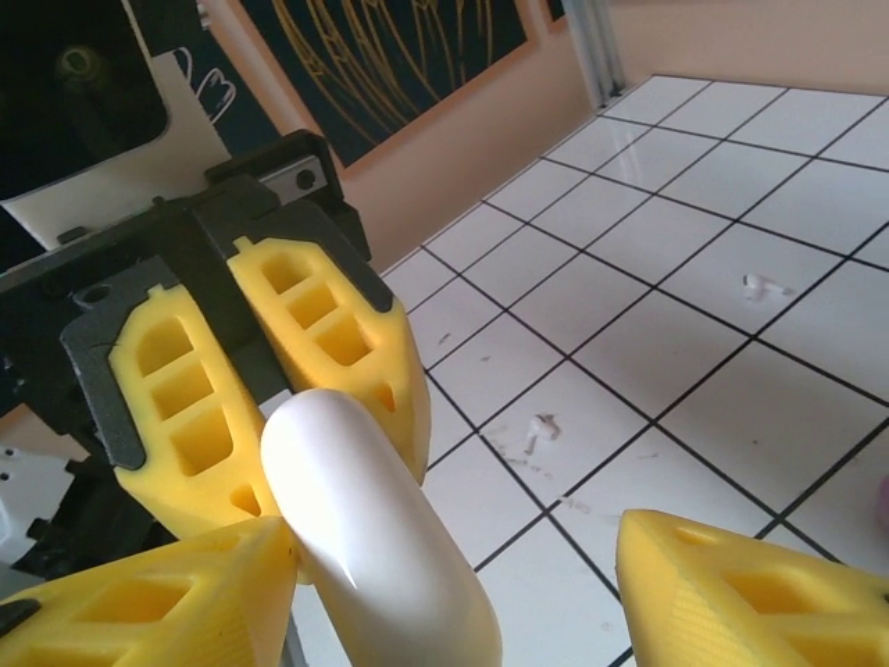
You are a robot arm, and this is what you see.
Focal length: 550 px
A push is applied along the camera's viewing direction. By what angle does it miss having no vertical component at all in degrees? about 38 deg
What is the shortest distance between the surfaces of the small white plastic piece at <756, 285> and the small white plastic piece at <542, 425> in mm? about 179 mm
